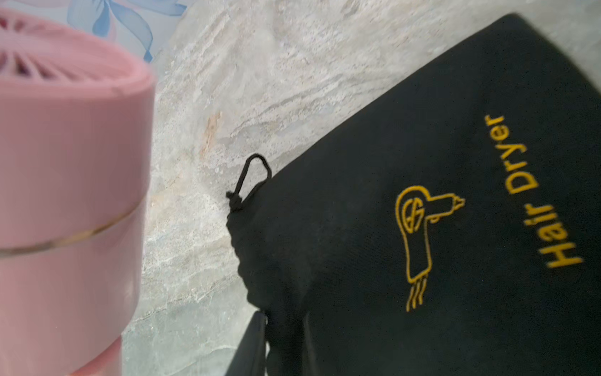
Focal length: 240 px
> Distance from camera to the spot at column 228, row 253: does it exceed 20 in? Reply YES or NO.
NO
> Is the spot at column 215, row 79 located more distant from the camera compared to the spot at column 287, row 150? Reply YES or NO.
YES
> How far into the scene is the spot at column 177, row 209, counting from the camera?
approximately 10.3 in
> need distance the spot at column 177, row 209 to the spot at column 215, row 79
approximately 5.9 in
> If you measured straight from the spot at column 246, row 182 to the spot at column 287, row 150 with a ruler, what would you get?
approximately 2.0 in
> depth from camera for the spot at column 246, row 182
approximately 9.1 in
> The spot at column 166, row 311 — depth?
approximately 9.3 in
